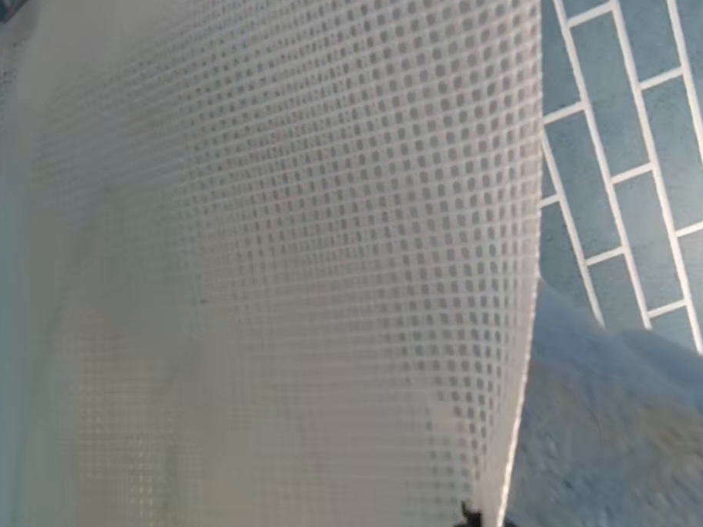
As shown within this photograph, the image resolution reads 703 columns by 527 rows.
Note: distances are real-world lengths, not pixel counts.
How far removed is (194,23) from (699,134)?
410 mm

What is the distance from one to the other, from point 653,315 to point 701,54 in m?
0.220

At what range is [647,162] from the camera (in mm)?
386

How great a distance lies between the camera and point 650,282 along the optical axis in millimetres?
423

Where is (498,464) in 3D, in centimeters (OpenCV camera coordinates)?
(2.6, 3.3, 9.1)

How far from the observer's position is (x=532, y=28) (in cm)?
7.6

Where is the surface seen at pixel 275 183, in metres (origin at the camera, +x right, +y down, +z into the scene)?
(-0.015, -0.016, 0.116)

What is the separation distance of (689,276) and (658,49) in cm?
19.2

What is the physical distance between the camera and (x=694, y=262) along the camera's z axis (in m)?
0.408

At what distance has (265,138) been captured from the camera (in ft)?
0.378

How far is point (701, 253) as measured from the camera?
40.5 cm

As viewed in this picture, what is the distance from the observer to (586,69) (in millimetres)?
373

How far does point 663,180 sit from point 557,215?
96 mm

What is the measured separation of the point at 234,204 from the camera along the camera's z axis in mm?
125

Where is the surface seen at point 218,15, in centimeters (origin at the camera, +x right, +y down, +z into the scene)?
(-2.6, -5.0, 11.8)

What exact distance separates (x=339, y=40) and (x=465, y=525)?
0.083 m

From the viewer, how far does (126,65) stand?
0.144 meters

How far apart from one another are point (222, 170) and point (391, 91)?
1.93 inches
